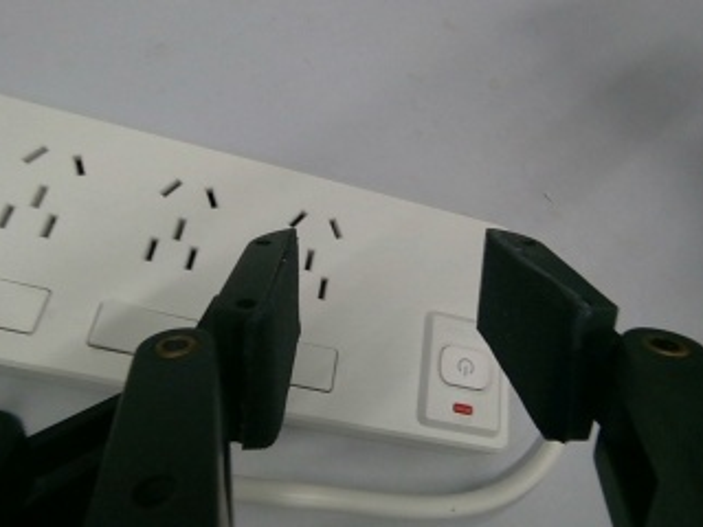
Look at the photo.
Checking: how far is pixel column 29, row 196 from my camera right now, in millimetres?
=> It's about 151 mm away.
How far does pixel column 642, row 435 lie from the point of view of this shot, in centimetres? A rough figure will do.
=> Pixel column 642, row 435 sits about 6 cm away.
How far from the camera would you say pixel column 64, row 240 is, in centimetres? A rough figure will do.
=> I'd estimate 15 cm.
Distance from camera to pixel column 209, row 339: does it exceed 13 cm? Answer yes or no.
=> no
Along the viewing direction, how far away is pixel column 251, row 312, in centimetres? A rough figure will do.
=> Close to 8 cm.
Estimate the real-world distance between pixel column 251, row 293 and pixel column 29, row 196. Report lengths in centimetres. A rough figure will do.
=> approx 11 cm
